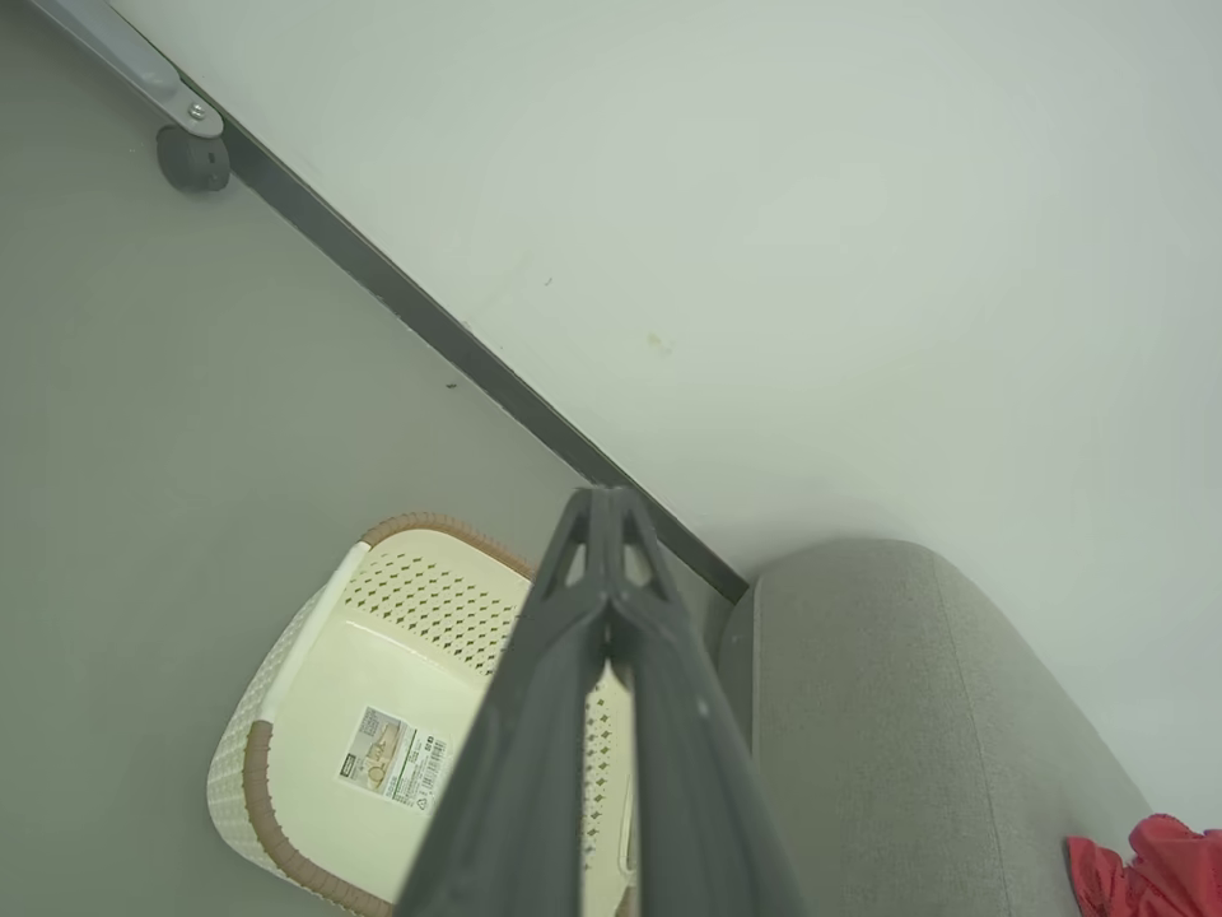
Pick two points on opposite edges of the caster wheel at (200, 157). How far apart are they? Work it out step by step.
Real size ~ 6.2 cm
Edge pixels: (158, 157), (228, 157)
Size in the image = 228 - 158 = 70 px
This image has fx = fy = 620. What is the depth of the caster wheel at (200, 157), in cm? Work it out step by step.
Depth = focal length * real size / size in the image = 620 * 6.2 / 70 = 54.9 cm
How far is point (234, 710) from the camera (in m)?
0.435
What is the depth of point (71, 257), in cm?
47.3
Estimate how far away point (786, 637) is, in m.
0.724
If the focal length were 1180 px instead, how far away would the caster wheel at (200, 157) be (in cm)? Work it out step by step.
Depth = focal length * real size / size in the image = 1180 * 6.2 / 70 = 104.5 cm
